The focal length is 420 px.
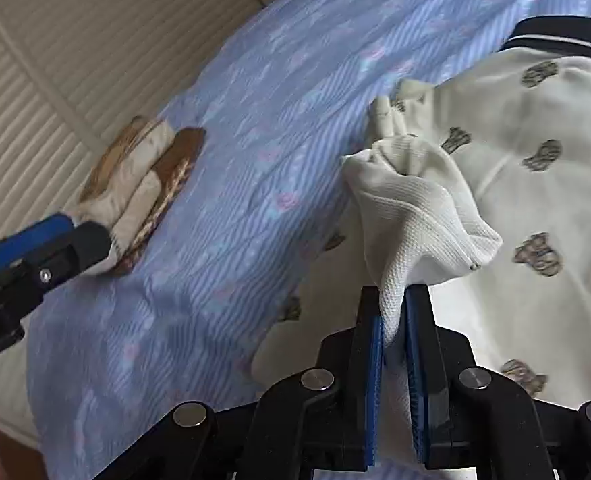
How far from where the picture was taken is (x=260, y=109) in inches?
18.54

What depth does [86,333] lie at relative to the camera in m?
0.441

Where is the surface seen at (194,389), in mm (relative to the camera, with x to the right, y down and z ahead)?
(-74, 104, 274)

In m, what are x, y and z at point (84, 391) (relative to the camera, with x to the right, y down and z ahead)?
(-0.230, 0.162, 0.381)

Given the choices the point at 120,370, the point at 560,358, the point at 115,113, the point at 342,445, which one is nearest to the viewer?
the point at 342,445

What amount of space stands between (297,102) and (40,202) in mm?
1030

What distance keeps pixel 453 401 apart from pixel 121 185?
17.31 inches

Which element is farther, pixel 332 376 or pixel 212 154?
pixel 212 154

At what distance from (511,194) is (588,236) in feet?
0.153

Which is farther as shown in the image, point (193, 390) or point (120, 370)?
point (120, 370)

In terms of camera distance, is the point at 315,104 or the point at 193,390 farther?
the point at 315,104

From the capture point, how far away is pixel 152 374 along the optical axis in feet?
1.027

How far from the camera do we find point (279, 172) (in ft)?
1.144

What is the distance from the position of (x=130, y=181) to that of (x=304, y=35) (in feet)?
1.058

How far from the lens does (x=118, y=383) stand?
341 mm

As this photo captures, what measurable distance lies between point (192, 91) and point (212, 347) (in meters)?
0.617

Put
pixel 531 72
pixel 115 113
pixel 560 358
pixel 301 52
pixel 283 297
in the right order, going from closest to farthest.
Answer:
pixel 560 358, pixel 531 72, pixel 283 297, pixel 301 52, pixel 115 113

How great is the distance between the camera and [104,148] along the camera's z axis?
1212 mm

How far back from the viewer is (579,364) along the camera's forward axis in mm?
127

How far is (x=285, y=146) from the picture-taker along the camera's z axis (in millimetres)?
371

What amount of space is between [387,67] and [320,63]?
0.449 feet

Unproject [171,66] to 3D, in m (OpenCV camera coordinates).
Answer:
(-0.468, -0.590, 1.349)

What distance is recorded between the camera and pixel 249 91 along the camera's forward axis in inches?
20.86
